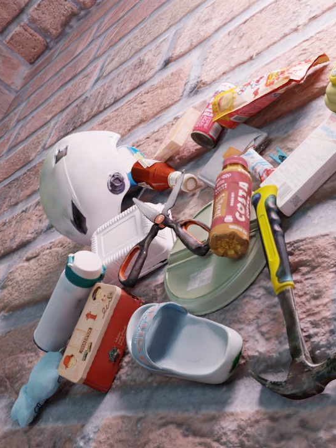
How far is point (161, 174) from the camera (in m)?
1.13
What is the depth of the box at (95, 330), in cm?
96.1
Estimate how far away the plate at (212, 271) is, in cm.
90.4
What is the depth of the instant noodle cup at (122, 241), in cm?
105.7
